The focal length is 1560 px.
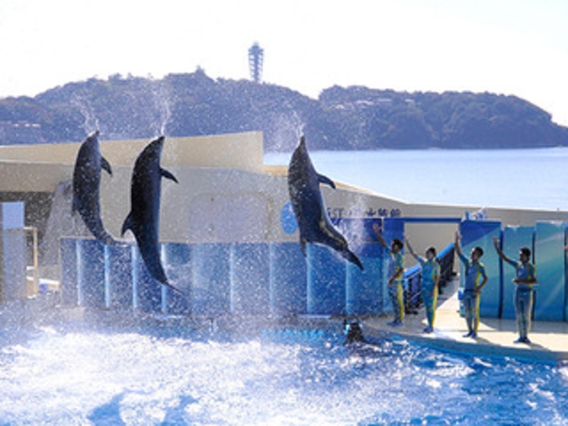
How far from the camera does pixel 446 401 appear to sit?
1387 centimetres

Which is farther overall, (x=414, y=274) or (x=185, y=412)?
(x=414, y=274)

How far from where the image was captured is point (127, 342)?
17.8 metres

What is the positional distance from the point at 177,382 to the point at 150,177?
208 cm

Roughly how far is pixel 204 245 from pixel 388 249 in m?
2.26

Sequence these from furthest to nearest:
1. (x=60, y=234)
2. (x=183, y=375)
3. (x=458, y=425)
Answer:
(x=60, y=234), (x=183, y=375), (x=458, y=425)

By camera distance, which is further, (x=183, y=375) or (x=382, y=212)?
(x=382, y=212)

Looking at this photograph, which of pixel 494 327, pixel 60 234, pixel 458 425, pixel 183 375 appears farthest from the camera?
pixel 60 234

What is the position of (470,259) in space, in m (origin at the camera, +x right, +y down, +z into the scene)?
(2.18, 0.55, 18.25)

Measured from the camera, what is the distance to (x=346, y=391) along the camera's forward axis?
46.6 feet

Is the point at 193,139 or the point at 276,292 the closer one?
the point at 276,292

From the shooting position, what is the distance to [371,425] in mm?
12581

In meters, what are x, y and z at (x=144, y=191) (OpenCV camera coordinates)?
(-1.27, -0.20, 14.11)

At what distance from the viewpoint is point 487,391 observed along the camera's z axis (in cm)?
1452

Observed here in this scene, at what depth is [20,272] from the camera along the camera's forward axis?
65.2ft

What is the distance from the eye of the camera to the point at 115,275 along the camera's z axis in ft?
65.5

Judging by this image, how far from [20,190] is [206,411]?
44.3ft

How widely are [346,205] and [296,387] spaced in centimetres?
1388

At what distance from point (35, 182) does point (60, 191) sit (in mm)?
571

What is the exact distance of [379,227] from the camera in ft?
61.0

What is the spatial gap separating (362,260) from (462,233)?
134 cm

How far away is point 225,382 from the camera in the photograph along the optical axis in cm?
1475

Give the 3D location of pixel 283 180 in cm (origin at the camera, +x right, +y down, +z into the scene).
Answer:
(-1, -59, 2798)
